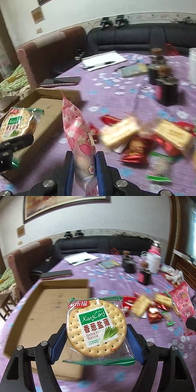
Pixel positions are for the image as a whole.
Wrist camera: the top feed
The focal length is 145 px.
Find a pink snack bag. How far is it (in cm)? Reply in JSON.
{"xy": [79, 145], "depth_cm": 11.8}
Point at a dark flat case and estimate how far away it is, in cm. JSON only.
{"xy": [60, 81], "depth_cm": 57.0}
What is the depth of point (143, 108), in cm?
33.1
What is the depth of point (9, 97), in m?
1.528
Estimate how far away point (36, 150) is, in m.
0.302
